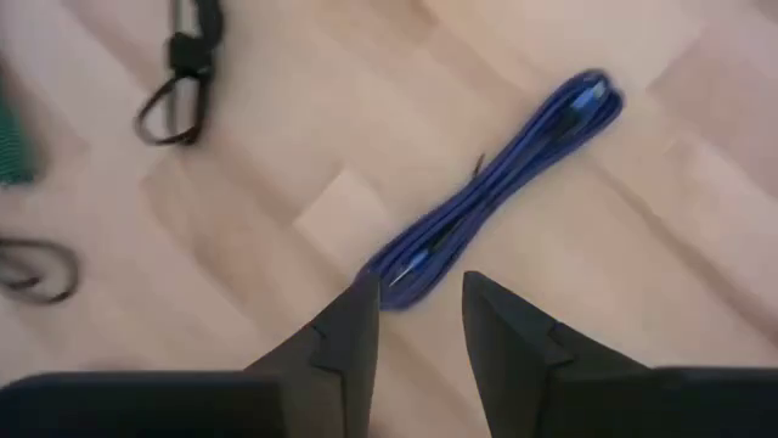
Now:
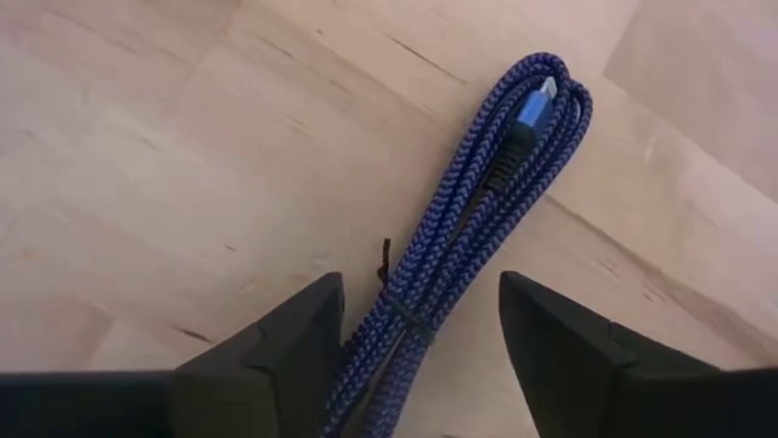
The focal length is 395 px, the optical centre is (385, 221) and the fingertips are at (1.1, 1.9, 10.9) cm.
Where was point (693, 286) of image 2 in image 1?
[688, 236]
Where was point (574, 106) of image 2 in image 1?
[610, 100]
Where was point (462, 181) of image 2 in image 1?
[528, 134]
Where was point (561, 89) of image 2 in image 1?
[606, 92]
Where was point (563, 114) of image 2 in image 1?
[601, 104]
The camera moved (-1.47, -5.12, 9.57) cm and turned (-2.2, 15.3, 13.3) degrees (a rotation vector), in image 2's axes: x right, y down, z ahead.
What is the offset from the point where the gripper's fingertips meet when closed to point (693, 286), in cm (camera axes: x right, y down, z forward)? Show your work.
In image 1: (688, 236)
Lens distortion: small
Corrected for the turn = (688, 236) rotated by (2.2, -15.3, -13.3) degrees = (542, 171)
Disparity in x = 542 − 693 = -151 px
Pixels from centre = 542 − 385 = 157 px
Depth = (focal length × move right − pixels from centre × move ahead) / disparity = (395 × (-1.47) − 157 × 9.57) / (-151) = (-580.65 − 1502.49) / (-151) = -2083.14 / (-151) = 13.8 cm
Right of the camera = (x − centre x) × depth / focal length = (693 − 385) × 13.8 / 395 = 10.8 cm
Down from the camera = (y − centre y) × depth / focal length = (286 − 221) × 13.8 / 395 = 2.3 cm
Offset = (right, down, depth) − fingertips = (10.8, 2.3, 13.8) − (1.1, 1.9, 10.9) = (9.7, 0.4, 2.9) cm
Would closing now pinch that exact spot? no
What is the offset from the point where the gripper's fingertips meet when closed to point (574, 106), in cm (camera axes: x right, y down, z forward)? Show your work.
In image 1: (610, 100)
Lens distortion: small
Corrected for the turn = (610, 100) rotated by (2.2, -15.3, -13.3) degrees = (458, 62)
Disparity in x = 458 − 574 = -116 px
Pixels from centre = 458 − 385 = 73 px
Depth = (focal length × move right − pixels from centre × move ahead) / disparity = (395 × (-1.47) − 73 × 9.57) / (-116) = (-580.65 − 698.61) / (-116) = -1279.26 / (-116) = 11.0 cm
Right of the camera = (x − centre x) × depth / focal length = (574 − 385) × 11.0 / 395 = 5.3 cm
Down from the camera = (y − centre y) × depth / focal length = (106 − 221) × 11.0 / 395 = -3.2 cm
Offset = (right, down, depth) − fingertips = (5.3, -3.2, 11.0) − (1.1, 1.9, 10.9) = (4.2, -5.1, 0.1) cm
Would closing now pinch that exact spot? no
